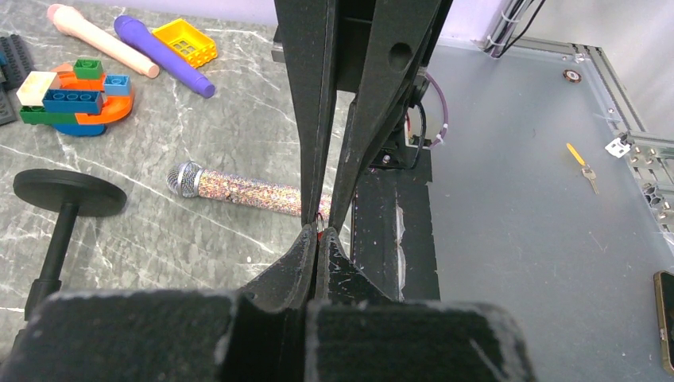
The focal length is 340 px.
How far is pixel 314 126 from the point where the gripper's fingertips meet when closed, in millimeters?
47

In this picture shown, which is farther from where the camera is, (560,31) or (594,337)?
(560,31)

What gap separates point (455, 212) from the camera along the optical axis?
1.707 ft

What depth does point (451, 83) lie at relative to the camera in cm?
67.7

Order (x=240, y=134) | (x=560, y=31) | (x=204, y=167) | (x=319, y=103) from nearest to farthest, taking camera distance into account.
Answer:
(x=319, y=103) < (x=204, y=167) < (x=240, y=134) < (x=560, y=31)

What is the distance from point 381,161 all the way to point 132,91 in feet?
1.40

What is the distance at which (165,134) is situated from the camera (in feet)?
1.77

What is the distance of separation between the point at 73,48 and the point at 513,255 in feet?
2.71

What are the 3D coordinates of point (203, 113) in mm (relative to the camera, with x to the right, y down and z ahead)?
(-221, -133, 572)

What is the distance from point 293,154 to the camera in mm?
548

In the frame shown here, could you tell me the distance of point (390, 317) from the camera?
3.3 cm

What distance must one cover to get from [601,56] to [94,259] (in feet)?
3.52

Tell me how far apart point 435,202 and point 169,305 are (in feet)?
1.70

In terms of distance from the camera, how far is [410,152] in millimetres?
570

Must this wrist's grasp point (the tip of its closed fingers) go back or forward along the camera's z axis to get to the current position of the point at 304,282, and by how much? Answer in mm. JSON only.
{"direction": "back", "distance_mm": 61}

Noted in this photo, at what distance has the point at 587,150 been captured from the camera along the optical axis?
625 millimetres

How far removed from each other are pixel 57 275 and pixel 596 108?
93.5 cm

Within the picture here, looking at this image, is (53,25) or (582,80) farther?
(582,80)

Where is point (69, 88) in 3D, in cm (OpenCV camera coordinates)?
(-42.4, -16.6, 54.0)

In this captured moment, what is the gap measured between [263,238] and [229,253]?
0.05m

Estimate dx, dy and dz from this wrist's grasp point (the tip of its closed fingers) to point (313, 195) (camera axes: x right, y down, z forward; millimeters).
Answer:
(-3, -17, -4)

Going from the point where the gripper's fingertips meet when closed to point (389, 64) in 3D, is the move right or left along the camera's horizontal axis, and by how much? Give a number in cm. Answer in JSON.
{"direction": "right", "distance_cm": 2.5}

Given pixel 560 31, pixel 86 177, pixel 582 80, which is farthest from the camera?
pixel 560 31

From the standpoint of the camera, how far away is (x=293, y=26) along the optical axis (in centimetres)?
11.7

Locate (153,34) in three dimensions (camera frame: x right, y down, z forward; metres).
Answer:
(-0.332, -0.287, 0.616)

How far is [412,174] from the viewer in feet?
1.80

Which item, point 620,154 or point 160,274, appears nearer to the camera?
point 160,274
